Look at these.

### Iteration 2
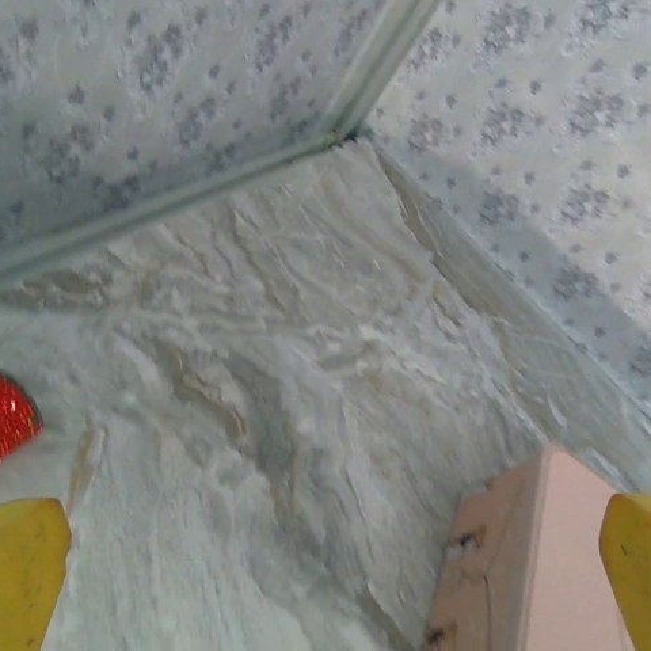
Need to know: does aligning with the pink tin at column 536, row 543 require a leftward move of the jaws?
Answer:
No

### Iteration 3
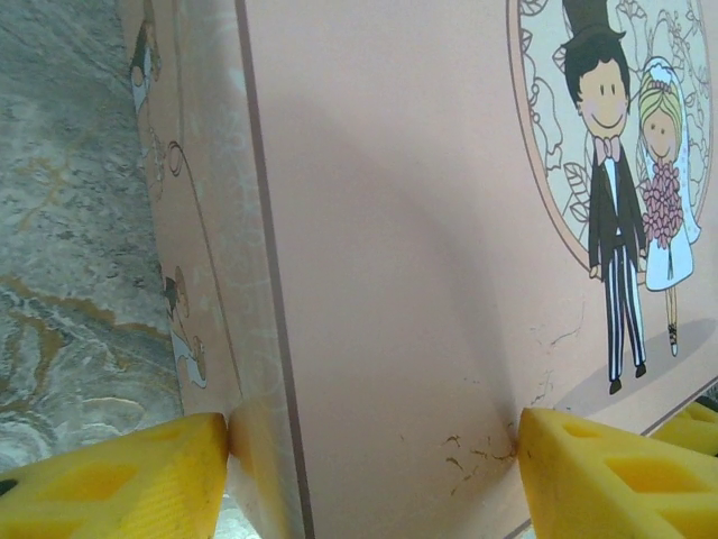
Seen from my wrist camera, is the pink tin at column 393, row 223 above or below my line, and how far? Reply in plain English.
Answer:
In end-effector coordinates, the vertical delta from the gripper's pointing axis to the pink tin at column 393, row 223 is 4.5 centimetres up.
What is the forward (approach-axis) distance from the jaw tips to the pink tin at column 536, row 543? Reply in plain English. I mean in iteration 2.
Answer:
The fingertips would come level with the pink tin at column 536, row 543 after a forward move of 14.0 centimetres.

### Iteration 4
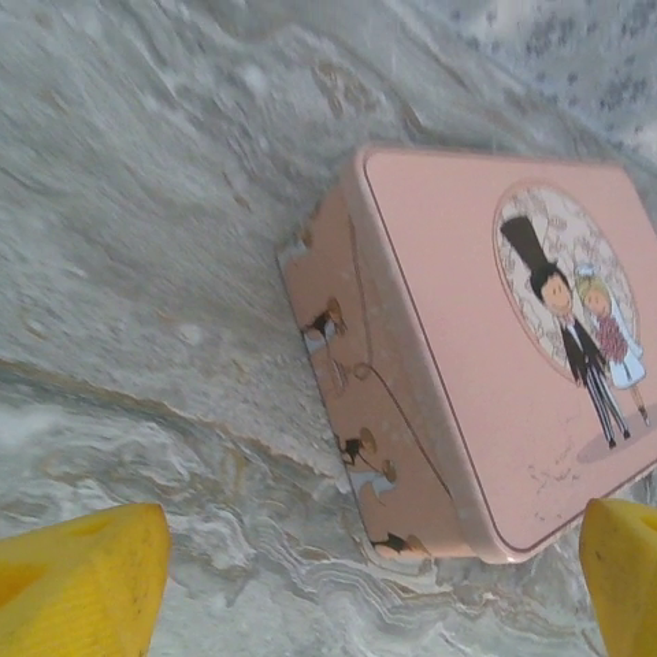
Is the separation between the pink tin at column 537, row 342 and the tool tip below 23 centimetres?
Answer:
Yes
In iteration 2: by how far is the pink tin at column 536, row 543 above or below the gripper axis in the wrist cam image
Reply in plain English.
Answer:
The up/down move of the end effector in its own frame that lines it up with the pink tin at column 536, row 543 is 15.7 centimetres down.
